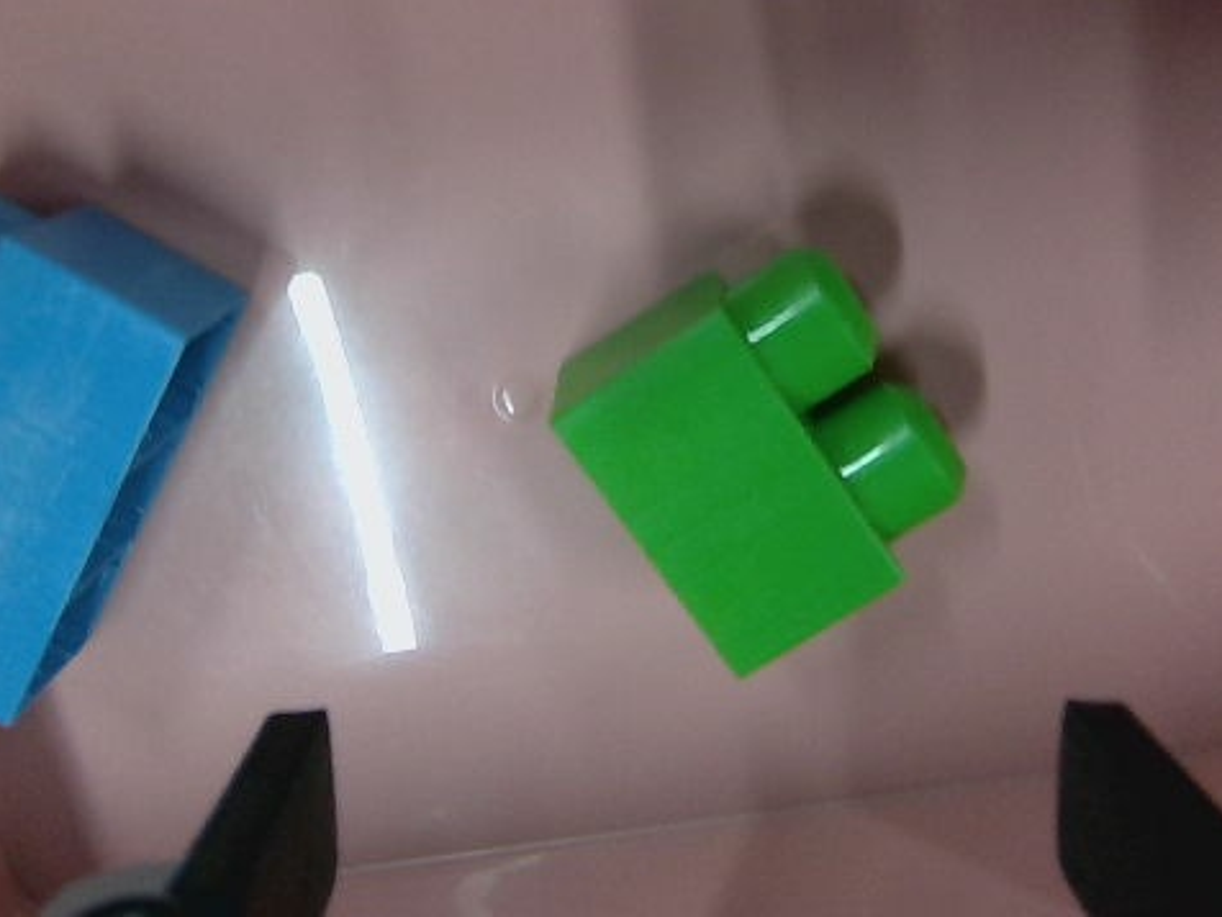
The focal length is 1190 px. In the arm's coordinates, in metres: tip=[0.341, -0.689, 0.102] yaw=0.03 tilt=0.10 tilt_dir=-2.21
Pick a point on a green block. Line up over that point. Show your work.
Green block: pixel (730, 422)
Spot straight below the gripper: (684, 544)
Gap right in the picture ≈ 0.009 m
Gap up in the picture ≈ 0.024 m
Picture right, in the arm's axes = (cos(yaw), sin(yaw)) = (cos(0.03), sin(0.03)) = (1.000, 0.030)
Picture up, in the arm's axes = (-sin(yaw), cos(yaw)) = (-0.030, 1.000)
Move = gap right × picture right + gap up × picture up = 0.009 × (1.000, 0.030) + 0.024 × (-0.030, 1.000) = (0.008, 0.024) m
New position = tip + move = (0.341, -0.689) + (0.008, 0.024) = (0.349, -0.665) m
Length of the move = √(0.008² + 0.024²) = 0.025 m
Lined up before the move (within 0.02 m)? 0.025 ≥ 0.02, so no
